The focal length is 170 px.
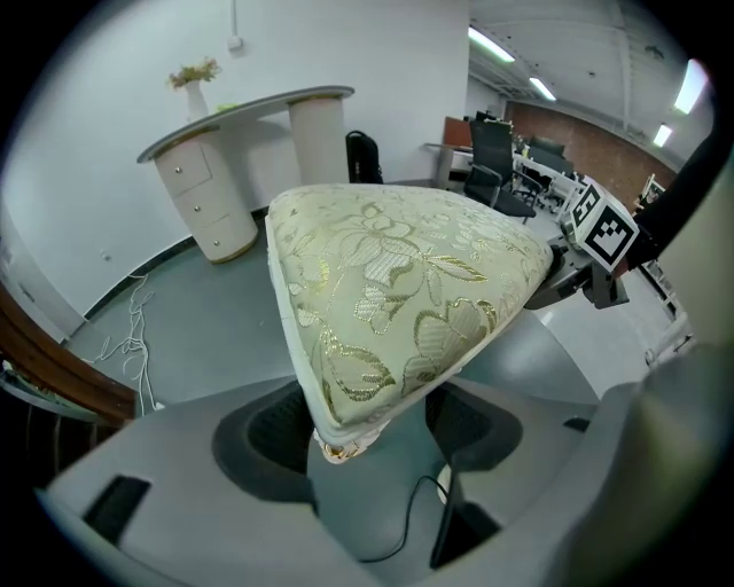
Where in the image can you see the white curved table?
[247,109]

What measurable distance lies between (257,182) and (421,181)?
62.73 inches

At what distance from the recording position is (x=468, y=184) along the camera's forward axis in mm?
1241

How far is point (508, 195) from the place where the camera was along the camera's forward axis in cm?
119.2

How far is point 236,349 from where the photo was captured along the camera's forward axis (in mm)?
559

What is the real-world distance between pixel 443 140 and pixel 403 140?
50.5 centimetres

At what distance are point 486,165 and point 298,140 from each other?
134.1 centimetres

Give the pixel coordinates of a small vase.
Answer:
(194, 87)

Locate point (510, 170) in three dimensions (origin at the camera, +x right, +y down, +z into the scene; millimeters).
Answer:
(1222, -1054, 1060)

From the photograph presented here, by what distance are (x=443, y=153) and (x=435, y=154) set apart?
0.130 meters

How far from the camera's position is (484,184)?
1.120m

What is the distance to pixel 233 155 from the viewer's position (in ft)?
2.726

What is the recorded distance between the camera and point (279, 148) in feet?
3.136

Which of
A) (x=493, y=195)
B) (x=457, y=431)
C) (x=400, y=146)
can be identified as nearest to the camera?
(x=457, y=431)

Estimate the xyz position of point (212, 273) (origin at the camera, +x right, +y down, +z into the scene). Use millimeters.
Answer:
(-965, -112, 845)

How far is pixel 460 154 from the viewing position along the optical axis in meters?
1.173

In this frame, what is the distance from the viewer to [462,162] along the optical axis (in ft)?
4.000

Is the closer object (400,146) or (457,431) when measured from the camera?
(457,431)

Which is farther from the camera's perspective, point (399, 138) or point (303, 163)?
point (399, 138)
